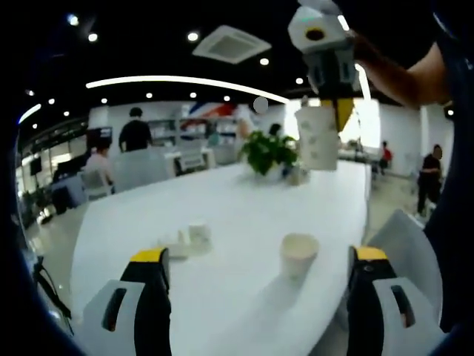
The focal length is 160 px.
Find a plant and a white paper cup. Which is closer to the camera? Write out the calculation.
Plant: at (265, 151), depth ≈ 80.7 cm
White paper cup: at (300, 248), depth ≈ 25.7 cm
Comparison: 25.7 < 80.7
Closer: white paper cup
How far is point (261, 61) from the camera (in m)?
2.396
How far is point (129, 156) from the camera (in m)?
0.865
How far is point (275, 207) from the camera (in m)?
0.630
